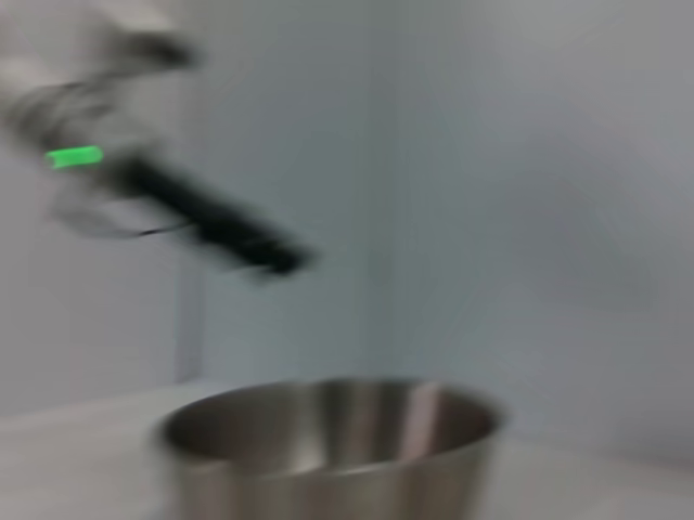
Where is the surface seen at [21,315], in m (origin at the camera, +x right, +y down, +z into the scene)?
(-0.441, 0.072, 0.879)

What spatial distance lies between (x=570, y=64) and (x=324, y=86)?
32.1 cm

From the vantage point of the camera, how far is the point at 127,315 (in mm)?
989

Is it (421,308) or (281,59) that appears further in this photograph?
(281,59)

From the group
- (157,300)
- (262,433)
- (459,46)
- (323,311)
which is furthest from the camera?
(157,300)

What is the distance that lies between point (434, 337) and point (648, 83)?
1.076 feet

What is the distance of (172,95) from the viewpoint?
102.3 centimetres

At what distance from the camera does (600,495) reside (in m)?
0.516

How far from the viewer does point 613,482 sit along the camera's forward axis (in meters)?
0.543

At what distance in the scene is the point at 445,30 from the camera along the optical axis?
70.7 cm

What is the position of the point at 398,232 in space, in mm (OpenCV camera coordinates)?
(51, -34, 758)

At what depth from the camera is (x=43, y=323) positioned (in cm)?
90.1

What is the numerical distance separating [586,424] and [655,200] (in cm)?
21.3

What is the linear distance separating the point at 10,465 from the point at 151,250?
0.413 metres

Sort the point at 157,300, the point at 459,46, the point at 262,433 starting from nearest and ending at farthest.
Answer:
the point at 262,433
the point at 459,46
the point at 157,300

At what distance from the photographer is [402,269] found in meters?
0.755

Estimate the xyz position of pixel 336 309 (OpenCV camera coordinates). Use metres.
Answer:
(-0.022, 0.061, 0.830)

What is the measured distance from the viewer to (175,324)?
3.435ft

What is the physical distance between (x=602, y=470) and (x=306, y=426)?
10.33 inches

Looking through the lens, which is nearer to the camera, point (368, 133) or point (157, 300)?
point (368, 133)

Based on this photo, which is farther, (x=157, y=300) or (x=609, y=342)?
(x=157, y=300)

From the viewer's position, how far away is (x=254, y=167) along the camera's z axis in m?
0.919

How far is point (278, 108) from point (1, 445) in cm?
52.5
